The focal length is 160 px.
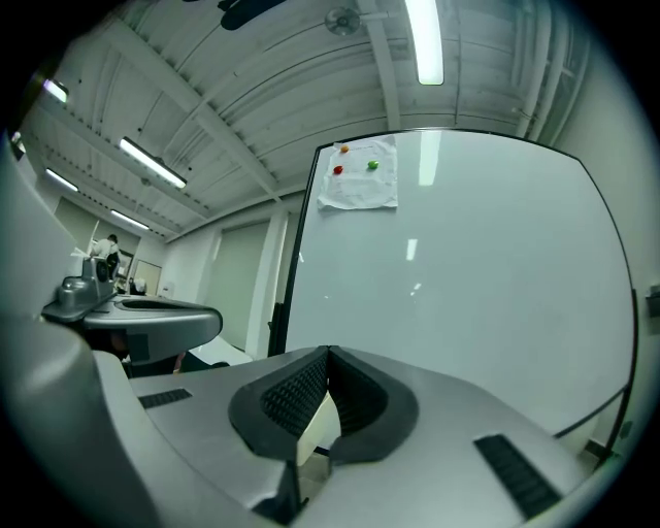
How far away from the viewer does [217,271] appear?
2569 mm

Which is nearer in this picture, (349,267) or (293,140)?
(349,267)

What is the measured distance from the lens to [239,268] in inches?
92.80

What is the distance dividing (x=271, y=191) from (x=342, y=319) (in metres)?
2.240

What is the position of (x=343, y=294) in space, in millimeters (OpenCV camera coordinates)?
(28, 57, 300)

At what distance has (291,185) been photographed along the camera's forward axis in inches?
76.55

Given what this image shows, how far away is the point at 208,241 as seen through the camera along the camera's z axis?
105.35 inches

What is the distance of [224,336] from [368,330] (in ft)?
9.189

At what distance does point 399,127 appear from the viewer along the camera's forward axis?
1070 millimetres

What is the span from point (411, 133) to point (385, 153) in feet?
0.459

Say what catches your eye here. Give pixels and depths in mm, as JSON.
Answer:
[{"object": "red magnet", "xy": [339, 169], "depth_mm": 412}, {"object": "green magnet", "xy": [371, 164], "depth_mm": 373}]

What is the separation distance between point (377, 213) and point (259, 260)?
225.5cm

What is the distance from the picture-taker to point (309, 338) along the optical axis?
0.972ft

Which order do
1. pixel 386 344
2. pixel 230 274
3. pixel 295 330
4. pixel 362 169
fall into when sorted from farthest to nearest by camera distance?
pixel 230 274
pixel 362 169
pixel 295 330
pixel 386 344

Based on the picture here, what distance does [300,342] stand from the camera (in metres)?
0.301

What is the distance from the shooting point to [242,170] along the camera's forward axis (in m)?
1.806

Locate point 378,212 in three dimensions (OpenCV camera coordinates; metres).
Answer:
(0.109, -0.117, 0.328)

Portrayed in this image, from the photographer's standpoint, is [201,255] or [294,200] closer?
[294,200]
